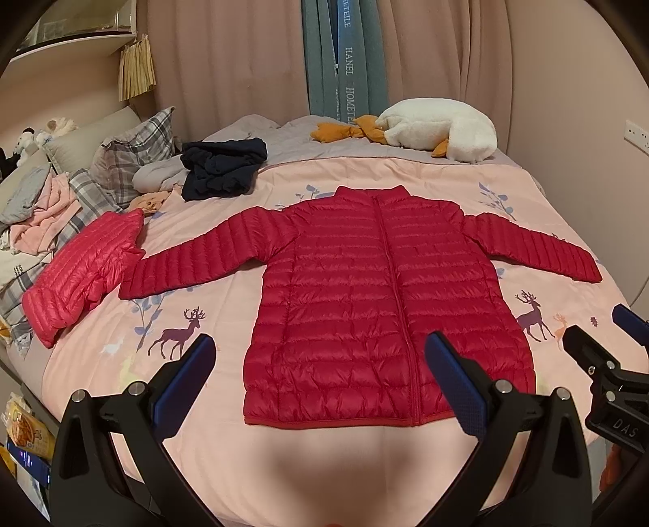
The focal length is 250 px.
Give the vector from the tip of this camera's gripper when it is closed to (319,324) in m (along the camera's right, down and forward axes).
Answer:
(-0.003, 0.049, 0.207)

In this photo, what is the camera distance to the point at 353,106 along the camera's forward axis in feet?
4.11

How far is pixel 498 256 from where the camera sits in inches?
17.42

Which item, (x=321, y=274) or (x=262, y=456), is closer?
(x=262, y=456)

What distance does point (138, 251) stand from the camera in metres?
0.53

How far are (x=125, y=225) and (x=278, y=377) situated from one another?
63.7cm

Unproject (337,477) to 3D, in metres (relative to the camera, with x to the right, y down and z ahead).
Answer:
(0.017, 0.229, 0.195)

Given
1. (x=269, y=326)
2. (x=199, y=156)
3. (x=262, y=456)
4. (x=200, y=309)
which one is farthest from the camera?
(x=199, y=156)

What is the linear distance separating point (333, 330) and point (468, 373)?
0.26 m

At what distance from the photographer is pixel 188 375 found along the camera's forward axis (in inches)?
3.19

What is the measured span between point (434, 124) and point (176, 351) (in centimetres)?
98.7

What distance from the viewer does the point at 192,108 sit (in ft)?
3.96

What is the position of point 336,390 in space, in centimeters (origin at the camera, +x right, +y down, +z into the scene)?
(1.6, 14.5, 26.0)

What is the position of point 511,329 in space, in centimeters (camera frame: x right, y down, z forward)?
(29.0, 10.1, 29.2)

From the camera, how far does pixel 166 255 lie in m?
0.51

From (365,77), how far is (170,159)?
110.2 centimetres

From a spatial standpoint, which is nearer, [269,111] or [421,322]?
[421,322]

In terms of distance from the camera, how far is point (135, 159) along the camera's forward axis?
2.670 feet

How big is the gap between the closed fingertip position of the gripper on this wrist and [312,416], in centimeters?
18.0

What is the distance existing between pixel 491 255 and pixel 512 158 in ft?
4.42

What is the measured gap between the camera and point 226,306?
0.41 metres

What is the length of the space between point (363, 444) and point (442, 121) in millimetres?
944

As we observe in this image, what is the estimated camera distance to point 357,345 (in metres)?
0.30

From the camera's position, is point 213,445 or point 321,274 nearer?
point 213,445

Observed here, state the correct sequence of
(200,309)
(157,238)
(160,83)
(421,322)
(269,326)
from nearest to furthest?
(421,322) < (269,326) < (200,309) < (157,238) < (160,83)

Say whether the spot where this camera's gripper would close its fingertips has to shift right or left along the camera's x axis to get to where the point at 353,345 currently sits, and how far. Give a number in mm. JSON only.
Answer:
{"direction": "right", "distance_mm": 40}

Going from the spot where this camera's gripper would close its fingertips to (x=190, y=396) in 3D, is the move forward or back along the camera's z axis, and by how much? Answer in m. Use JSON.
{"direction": "back", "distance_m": 0.051}
